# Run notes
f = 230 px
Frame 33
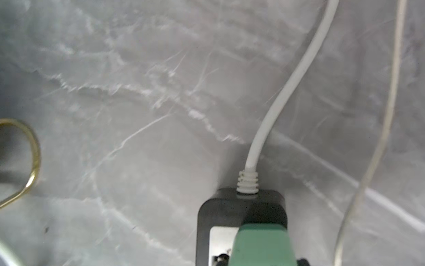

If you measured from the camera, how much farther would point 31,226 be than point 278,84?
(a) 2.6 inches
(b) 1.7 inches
b
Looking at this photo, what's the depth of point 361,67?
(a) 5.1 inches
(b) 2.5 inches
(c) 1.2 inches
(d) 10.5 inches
a
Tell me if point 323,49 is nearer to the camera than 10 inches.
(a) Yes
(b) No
a
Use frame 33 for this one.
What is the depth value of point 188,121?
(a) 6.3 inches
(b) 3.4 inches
a
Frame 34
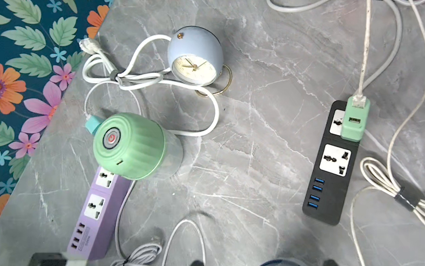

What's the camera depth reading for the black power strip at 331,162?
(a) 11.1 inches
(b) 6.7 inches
a
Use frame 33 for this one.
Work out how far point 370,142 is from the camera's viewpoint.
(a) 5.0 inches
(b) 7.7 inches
a
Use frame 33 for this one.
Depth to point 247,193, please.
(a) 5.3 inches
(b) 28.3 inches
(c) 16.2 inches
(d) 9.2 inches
a
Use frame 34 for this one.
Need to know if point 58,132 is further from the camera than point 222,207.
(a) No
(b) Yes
b
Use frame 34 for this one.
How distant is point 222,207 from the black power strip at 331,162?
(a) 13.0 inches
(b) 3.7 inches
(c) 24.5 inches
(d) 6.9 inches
d
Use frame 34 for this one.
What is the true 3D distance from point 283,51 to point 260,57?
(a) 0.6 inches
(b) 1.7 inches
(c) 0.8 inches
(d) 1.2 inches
b
